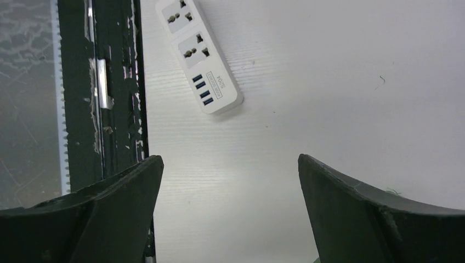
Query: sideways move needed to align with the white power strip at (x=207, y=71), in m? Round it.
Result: I'd say 0.03 m to the left.
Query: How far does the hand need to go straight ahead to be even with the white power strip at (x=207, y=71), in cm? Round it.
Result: 15 cm.
